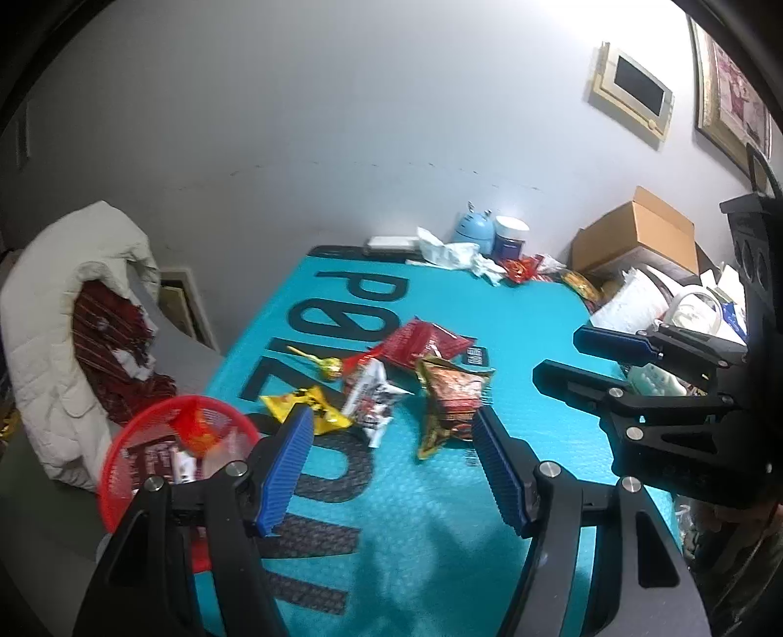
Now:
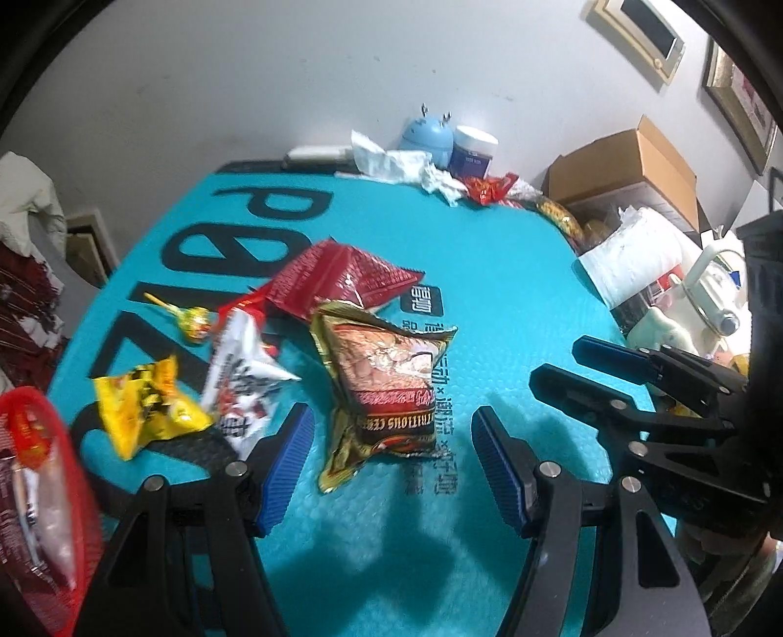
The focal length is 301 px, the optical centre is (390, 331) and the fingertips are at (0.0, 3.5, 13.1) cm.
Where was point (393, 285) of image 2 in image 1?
[457, 347]
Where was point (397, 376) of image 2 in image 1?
[462, 392]
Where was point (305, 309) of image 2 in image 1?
[406, 361]
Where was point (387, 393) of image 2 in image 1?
[457, 400]
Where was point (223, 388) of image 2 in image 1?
[362, 402]
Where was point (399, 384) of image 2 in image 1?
[464, 396]
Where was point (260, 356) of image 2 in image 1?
[389, 382]
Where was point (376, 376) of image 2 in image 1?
[452, 392]
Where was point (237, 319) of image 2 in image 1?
[372, 363]
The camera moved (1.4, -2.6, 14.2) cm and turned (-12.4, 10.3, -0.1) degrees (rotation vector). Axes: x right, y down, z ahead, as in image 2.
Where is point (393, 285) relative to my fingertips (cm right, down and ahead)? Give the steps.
Same point in image 1: (457, 347)
Lens distortion: small
Without the rotation = (457, 347) rotated by (12.4, -10.3, 0.1) degrees = (402, 282)
Parallax in x = 402 - 393 = 9 px, too small to triangulate
Depth by eye ≈ 21.5 cm
Right of the camera = (x - centre x) × depth / focal length = (393 - 390) × 21.5 / 301 = 0.2 cm
Down from the camera = (y - centre y) × depth / focal length = (285 - 331) × 21.5 / 301 = -3.3 cm
From the fingertips = (right, down, depth) - fingertips = (0.2, -3.3, 21.5) - (0.0, 3.5, 13.1) = (0.2, -6.8, 8.4) cm
Between the fingers? no
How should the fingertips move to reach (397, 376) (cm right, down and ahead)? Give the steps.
Same point in image 1: (462, 392)
Lens distortion: small
Without the rotation = (462, 392) rotated by (12.4, -10.3, 0.1) degrees = (405, 325)
Parallax in y = 325 - 376 = -51 px
Pixels from centre = 325 - 331 = -6 px
Depth = (focal length × move down - pixels from centre × move ahead) / parallax = (301 × (-2.6) - (-6) × 14.2) / (-51) = (-782.6 - (-85.2)) / (-51) = -697.4 / (-51) = 13.7 cm
Right of the camera = (x - centre x) × depth / focal length = (397 - 390) × 13.7 / 301 = 0.3 cm
Down from the camera = (y - centre y) × depth / focal length = (376 - 331) × 13.7 / 301 = 2.0 cm
From the fingertips = (right, down, depth) - fingertips = (0.3, 2.0, 13.7) - (0.0, 3.5, 13.1) = (0.3, -1.5, 0.6) cm
Between the fingers? maybe
